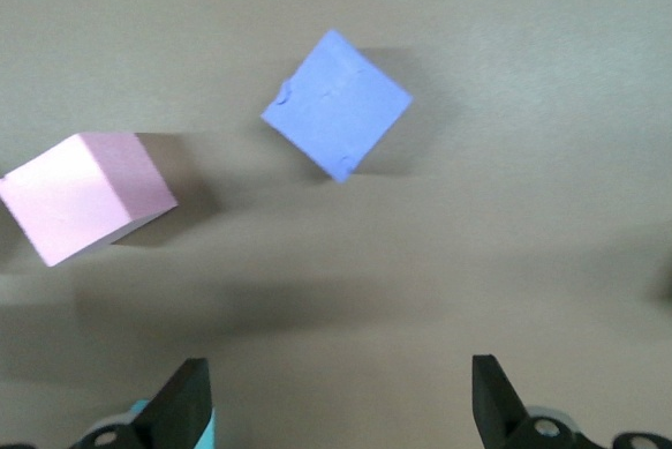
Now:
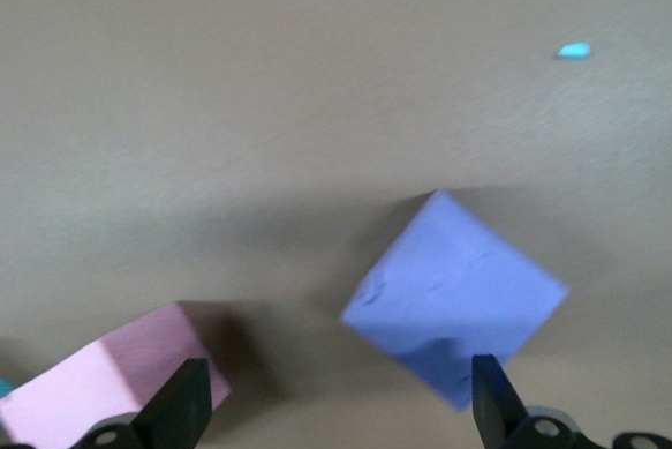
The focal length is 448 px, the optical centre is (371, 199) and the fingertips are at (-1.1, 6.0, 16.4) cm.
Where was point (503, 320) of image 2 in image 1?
[370, 116]
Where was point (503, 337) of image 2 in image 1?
[370, 128]
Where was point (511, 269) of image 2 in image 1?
[376, 81]
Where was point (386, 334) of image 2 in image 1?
[292, 126]
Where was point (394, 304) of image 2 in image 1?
[298, 105]
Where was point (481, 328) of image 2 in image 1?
[355, 122]
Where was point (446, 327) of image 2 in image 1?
[332, 121]
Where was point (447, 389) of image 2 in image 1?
[333, 166]
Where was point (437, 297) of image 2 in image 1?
[327, 100]
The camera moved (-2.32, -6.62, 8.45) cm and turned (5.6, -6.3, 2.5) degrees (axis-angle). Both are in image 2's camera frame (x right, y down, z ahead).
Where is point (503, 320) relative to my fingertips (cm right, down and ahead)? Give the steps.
Same point in image 1: (370, 116)
Lens distortion: small
With the camera's turn undone = (370, 116) rotated by (-5.6, 6.3, -2.5) degrees = (417, 159)
Shift in y = 159 - 320 = -161 px
Pixels from centre = 159 - 199 = -40 px
Depth = (focal length * move down - pixels from centre * move ahead) / shift = (448 * (-6.62) - (-40) * 8.45) / (-161) = (-2965.76 - (-338)) / (-161) = -2627.76 / (-161) = 16.3 cm
Right of the camera = (x - centre x) * depth / focal length = (503 - 371) * 16.3 / 448 = 4.8 cm
Down from the camera = (y - centre y) * depth / focal length = (320 - 199) * 16.3 / 448 = 4.4 cm
From the fingertips = (right, down, depth) - fingertips = (4.8, 4.4, 16.3) - (-1.1, 6.0, 16.4) = (5.9, -1.6, -0.1) cm
Between the fingers? no
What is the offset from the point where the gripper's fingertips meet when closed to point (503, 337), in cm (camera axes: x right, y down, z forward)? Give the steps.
Same point in image 1: (370, 128)
Lens distortion: small
With the camera's turn undone = (370, 128) rotated by (-5.6, 6.3, -2.5) degrees = (417, 171)
Shift in y = 171 - 337 = -166 px
Pixels from centre = 171 - 199 = -28 px
Depth = (focal length * move down - pixels from centre * move ahead) / shift = (448 * (-6.62) - (-28) * 8.45) / (-166) = (-2965.76 - (-236.6)) / (-166) = -2729.16 / (-166) = 16.4 cm
Right of the camera = (x - centre x) * depth / focal length = (503 - 371) * 16.4 / 448 = 4.8 cm
Down from the camera = (y - centre y) * depth / focal length = (337 - 199) * 16.4 / 448 = 5.1 cm
From the fingertips = (right, down, depth) - fingertips = (4.8, 5.1, 16.4) - (-1.1, 6.0, 16.4) = (5.9, -0.9, 0.0) cm
Between the fingers? no
